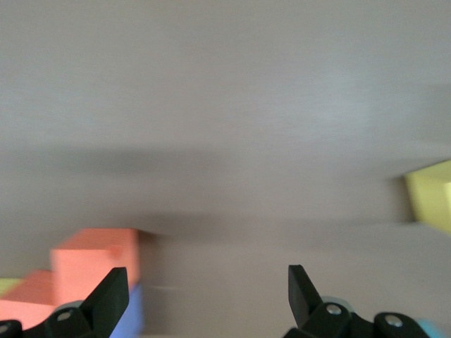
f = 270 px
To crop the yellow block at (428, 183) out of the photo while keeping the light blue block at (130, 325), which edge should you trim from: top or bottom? top
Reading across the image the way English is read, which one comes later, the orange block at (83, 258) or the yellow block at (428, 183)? the yellow block
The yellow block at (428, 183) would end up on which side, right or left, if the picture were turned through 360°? right
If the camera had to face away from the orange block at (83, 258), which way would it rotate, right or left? right
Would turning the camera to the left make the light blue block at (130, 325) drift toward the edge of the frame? no
